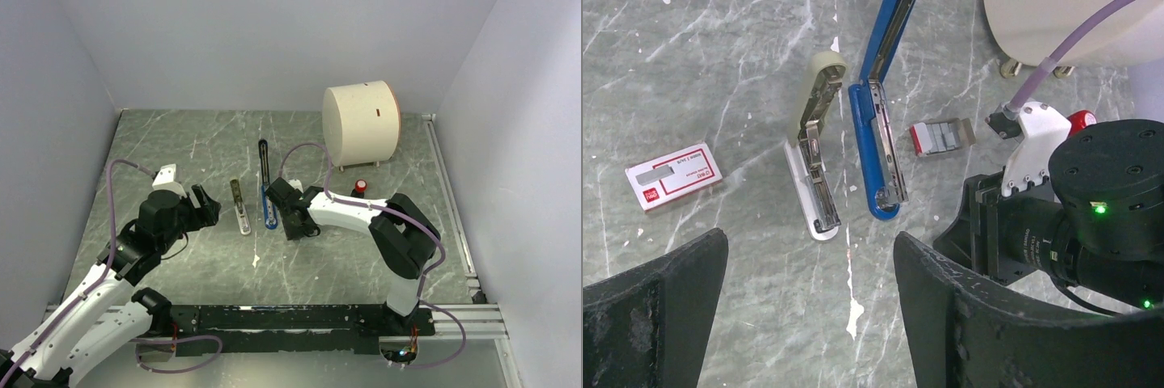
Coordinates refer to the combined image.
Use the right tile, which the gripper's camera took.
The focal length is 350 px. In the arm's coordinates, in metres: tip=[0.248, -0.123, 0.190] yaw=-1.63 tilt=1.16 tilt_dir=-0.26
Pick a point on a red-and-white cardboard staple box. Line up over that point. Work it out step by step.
Red-and-white cardboard staple box: pixel (674, 177)
Spot straight below the gripper: (734, 257)
Error right in the picture ≈ -0.057 m
Error up in the picture ≈ 0.063 m
Picture right, in the arm's axes = (cos(yaw), sin(yaw)) = (cos(-1.63), sin(-1.63)) = (-0.059, -0.998)
Picture up, in the arm's axes = (-sin(yaw), cos(yaw)) = (0.998, -0.059)
Move = error right × picture right + error up × picture up = -0.057 × (-0.059, -0.998) + 0.063 × (0.998, -0.059) = (0.066, 0.053) m
New position = tip + move = (0.248, -0.123) + (0.066, 0.053) = (0.314, -0.070) m
Distance to move = √(0.066² + 0.053²) = 0.085 m
Already lined up (within 0.02 m)? 0.085 ≥ 0.02, so no
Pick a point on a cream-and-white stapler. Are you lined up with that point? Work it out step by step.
Cream-and-white stapler: pixel (817, 162)
Spot straight below the gripper: (734, 257)
Error right in the picture ≈ 0.064 m
Error up in the picture ≈ 0.087 m
Picture right, in the arm's axes = (cos(yaw), sin(yaw)) = (cos(-1.63), sin(-1.63)) = (-0.059, -0.998)
Picture up, in the arm's axes = (-sin(yaw), cos(yaw)) = (0.998, -0.059)
Move = error right × picture right + error up × picture up = 0.064 × (-0.059, -0.998) + 0.087 × (0.998, -0.059) = (0.083, -0.069) m
New position = tip + move = (0.248, -0.123) + (0.083, -0.069) = (0.331, -0.192) m
Distance to move = √(0.083² + (-0.069)²) = 0.108 m
Lined up (within 0.02 m)? 0.108 ≥ 0.02, so no
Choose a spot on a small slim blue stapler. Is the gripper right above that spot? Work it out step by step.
Small slim blue stapler: pixel (876, 154)
Spot straight below the gripper: (734, 257)
Error right in the picture ≈ 0.138 m
Error up in the picture ≈ 0.110 m
Picture right, in the arm's axes = (cos(yaw), sin(yaw)) = (cos(-1.63), sin(-1.63)) = (-0.059, -0.998)
Picture up, in the arm's axes = (-sin(yaw), cos(yaw)) = (0.998, -0.059)
Move = error right × picture right + error up × picture up = 0.138 × (-0.059, -0.998) + 0.110 × (0.998, -0.059) = (0.102, -0.144) m
New position = tip + move = (0.248, -0.123) + (0.102, -0.144) = (0.350, -0.267) m
Distance to move = √(0.102² + (-0.144)²) = 0.176 m
Lined up (within 0.02 m)? 0.176 ≥ 0.02, so no
